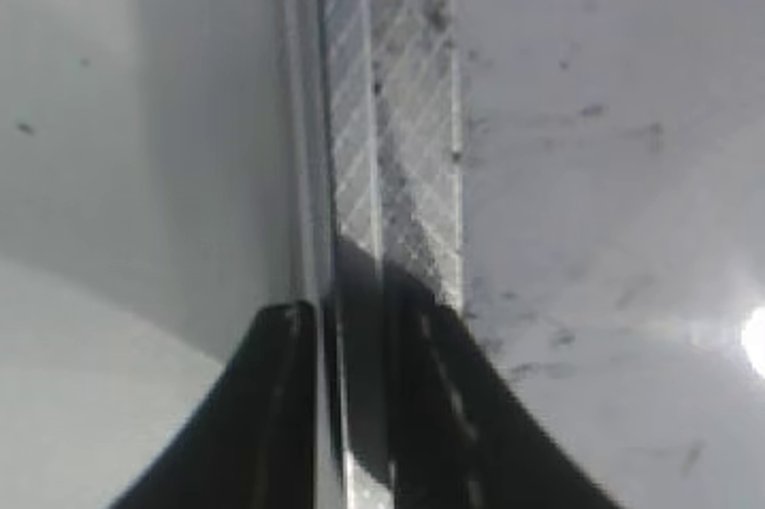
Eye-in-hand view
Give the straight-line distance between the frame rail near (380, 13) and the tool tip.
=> 0.046 meters.
